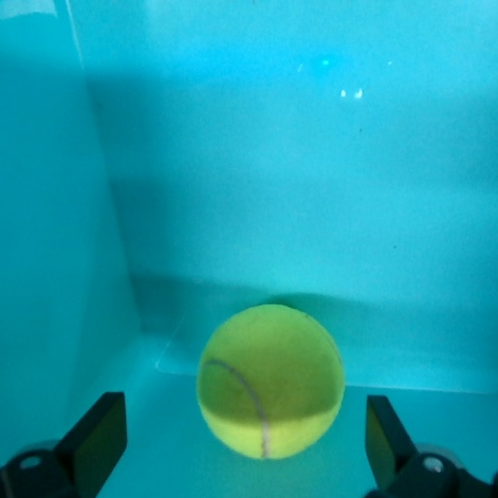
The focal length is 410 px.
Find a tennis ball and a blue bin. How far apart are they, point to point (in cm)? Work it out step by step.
Tennis ball: pixel (270, 383), depth ≈ 16.3 cm
Blue bin: pixel (160, 168), depth ≈ 18.3 cm
Offset across the image ≈ 10.3 cm
Depth offset = 18.3 - 16.3 = 2.0 cm
Total distance = √(offset across the image² + depth offset²) = √(10.3² + 2.0²) = 10.5 cm
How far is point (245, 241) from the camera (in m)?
0.195
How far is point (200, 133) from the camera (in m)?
0.173
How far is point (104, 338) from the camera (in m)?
0.194
